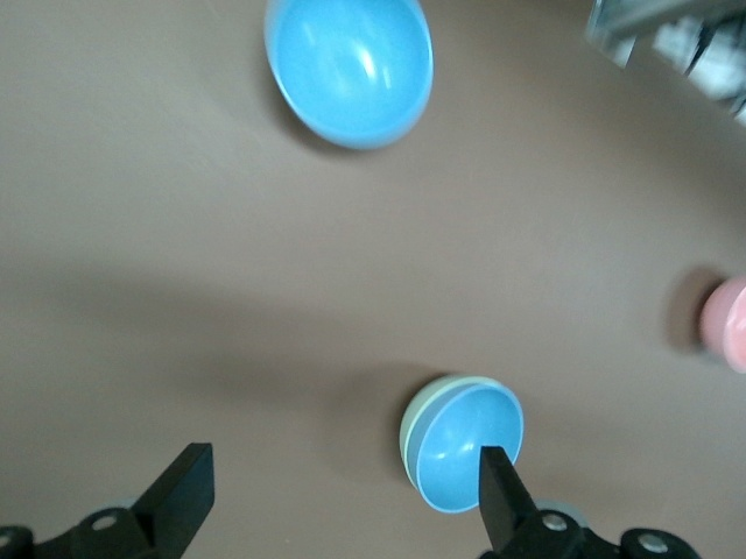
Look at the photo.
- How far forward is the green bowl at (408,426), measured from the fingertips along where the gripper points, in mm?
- ~284 mm
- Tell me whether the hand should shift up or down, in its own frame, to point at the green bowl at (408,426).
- down
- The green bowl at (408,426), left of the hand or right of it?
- right
